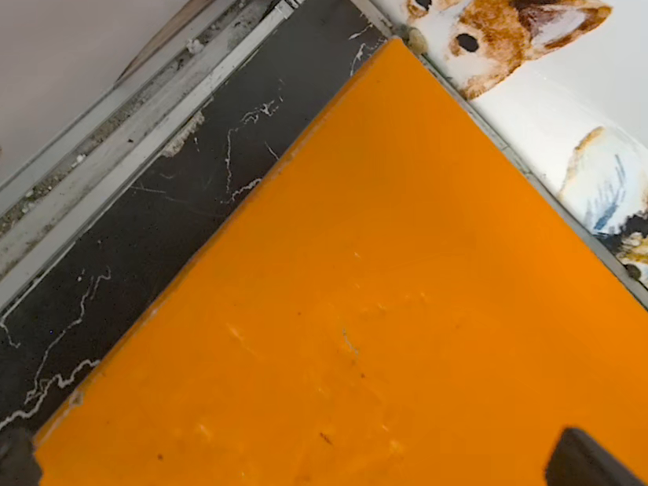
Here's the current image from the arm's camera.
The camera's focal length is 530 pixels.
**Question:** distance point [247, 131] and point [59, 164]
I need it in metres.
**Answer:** 0.113 metres.

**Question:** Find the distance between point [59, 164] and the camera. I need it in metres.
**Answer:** 0.303 metres.

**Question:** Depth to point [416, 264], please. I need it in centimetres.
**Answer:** 21.0 centimetres.

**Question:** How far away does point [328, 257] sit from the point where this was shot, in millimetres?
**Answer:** 194 millimetres.

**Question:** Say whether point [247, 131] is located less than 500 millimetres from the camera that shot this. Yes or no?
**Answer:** Yes.

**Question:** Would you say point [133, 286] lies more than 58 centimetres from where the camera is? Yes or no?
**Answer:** No.

